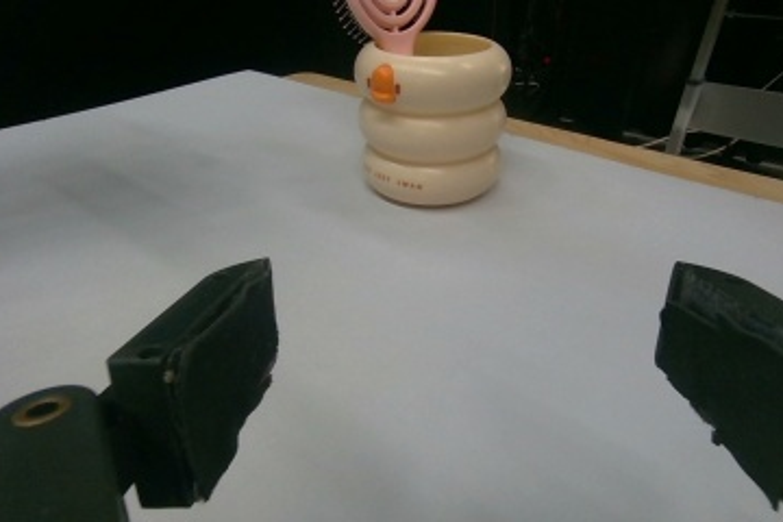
Q: Find the true width of the cup seen at (433, 120). In centimetres, please. Just the number.
A: 9.7
Q: Tell me how far into the scene the cup seen at (433, 120) sits, measured from the camera. In centimetres, please. Just the number.
A: 29.2
